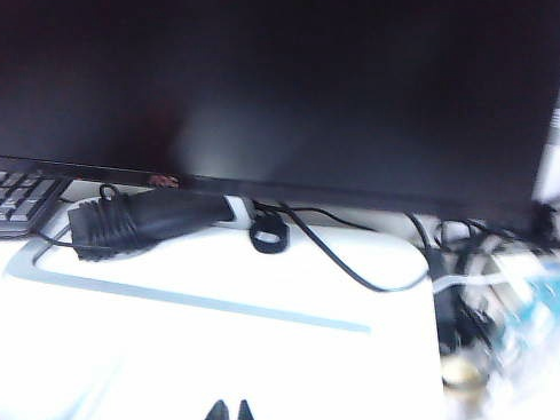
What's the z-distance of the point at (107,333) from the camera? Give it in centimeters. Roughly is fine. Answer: Around 39 cm
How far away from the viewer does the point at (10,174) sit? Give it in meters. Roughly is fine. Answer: Around 0.56 m
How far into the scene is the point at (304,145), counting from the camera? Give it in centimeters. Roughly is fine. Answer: Around 37 cm
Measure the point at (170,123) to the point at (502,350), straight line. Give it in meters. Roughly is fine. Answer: Around 0.31 m
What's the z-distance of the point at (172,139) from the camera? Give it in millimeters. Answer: Around 392 mm
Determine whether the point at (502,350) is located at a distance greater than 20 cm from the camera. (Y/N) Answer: Y
